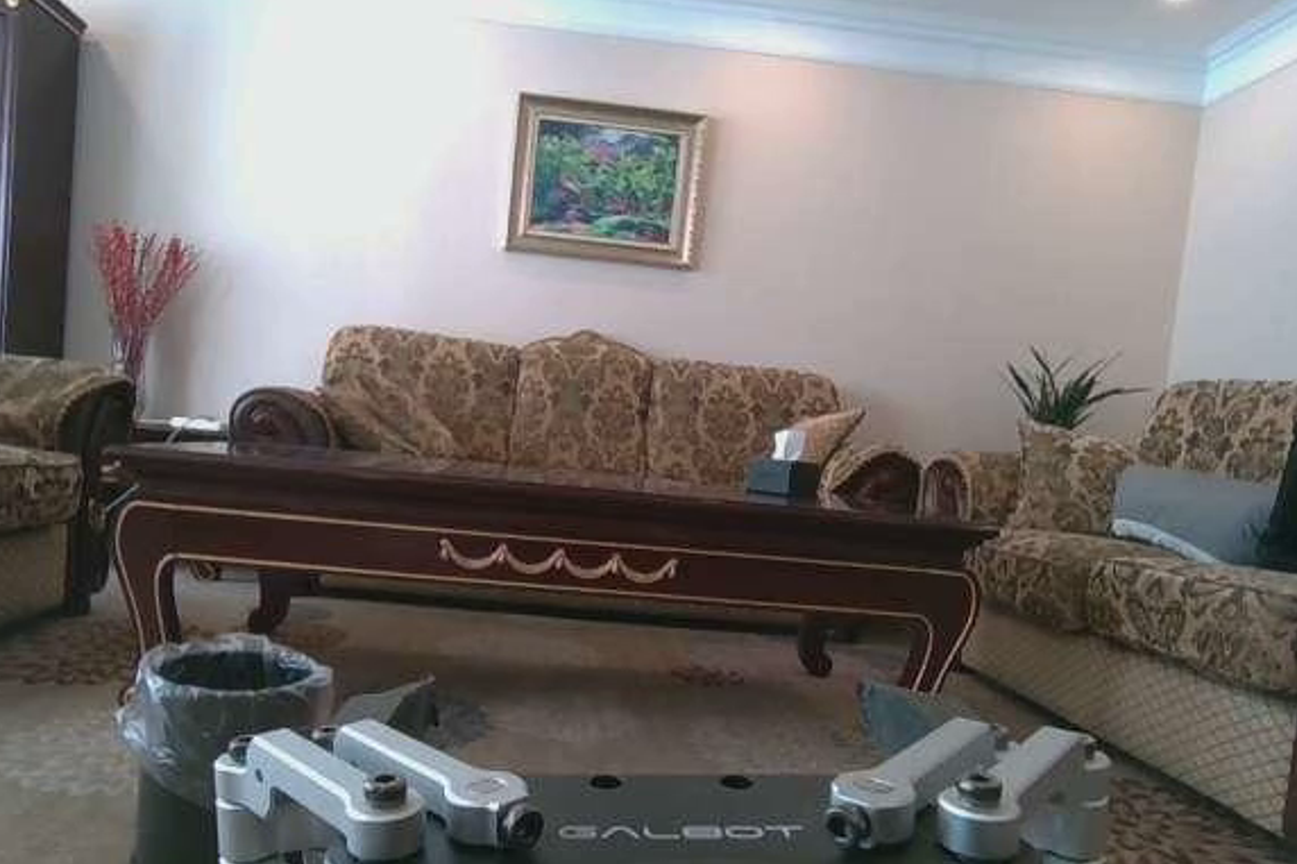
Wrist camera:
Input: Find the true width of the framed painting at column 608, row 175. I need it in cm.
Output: 77.3 cm.
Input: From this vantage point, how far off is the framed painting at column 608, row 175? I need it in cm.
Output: 373.7 cm.
